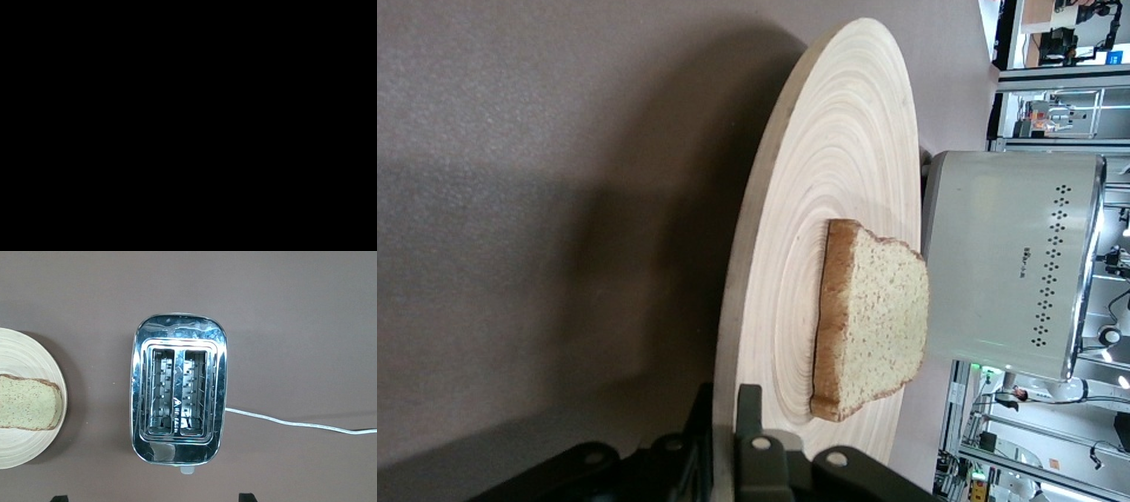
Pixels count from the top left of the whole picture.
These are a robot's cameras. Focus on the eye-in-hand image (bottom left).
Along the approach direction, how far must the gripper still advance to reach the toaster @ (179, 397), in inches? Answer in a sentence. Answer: Measured along the approach axis, the fingertips are short of the toaster @ (179, 397) by 12.0 in.
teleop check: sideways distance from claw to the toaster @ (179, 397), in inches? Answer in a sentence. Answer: The sideways correction needed to align the end effector with the toaster @ (179, 397) is 0.9 in to the right.
